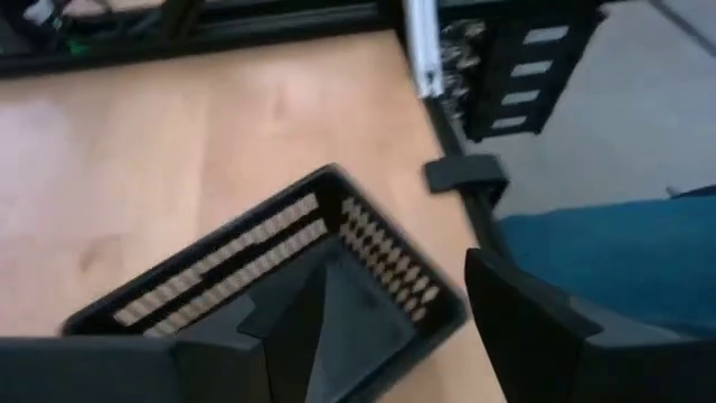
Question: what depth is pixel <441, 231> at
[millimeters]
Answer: 233 millimeters

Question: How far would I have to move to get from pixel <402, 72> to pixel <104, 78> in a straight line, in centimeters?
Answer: 27.8 centimeters

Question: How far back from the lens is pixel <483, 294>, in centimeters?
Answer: 9.1 centimeters

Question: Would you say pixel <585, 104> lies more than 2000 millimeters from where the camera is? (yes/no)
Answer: no

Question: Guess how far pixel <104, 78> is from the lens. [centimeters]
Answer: 33.7 centimeters

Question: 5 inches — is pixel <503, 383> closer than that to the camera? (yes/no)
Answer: yes

